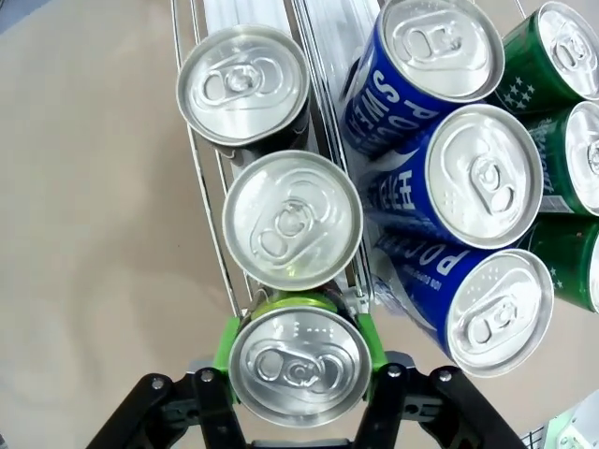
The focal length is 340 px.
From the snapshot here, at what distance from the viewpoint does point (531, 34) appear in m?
0.11

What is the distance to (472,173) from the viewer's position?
4.14 inches

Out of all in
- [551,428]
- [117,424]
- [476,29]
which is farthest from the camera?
[551,428]

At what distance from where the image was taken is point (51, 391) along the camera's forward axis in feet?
0.86

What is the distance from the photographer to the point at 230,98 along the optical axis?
12.1cm

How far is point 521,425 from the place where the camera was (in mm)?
268

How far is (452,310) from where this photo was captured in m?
0.11

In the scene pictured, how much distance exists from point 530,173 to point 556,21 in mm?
85

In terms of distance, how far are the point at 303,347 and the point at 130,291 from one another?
20.6cm

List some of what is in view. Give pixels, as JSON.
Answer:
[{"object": "wire divider", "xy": [201, 188]}]

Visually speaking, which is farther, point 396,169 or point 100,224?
point 100,224

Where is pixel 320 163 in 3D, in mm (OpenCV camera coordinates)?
(7, -24, 123)

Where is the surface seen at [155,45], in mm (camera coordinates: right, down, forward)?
(-123, -155, 239)

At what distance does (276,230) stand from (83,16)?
0.31 metres

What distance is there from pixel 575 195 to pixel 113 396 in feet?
1.24

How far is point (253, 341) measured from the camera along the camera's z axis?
0.11 meters

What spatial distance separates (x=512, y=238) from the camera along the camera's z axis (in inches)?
4.19

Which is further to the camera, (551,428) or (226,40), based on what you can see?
(551,428)
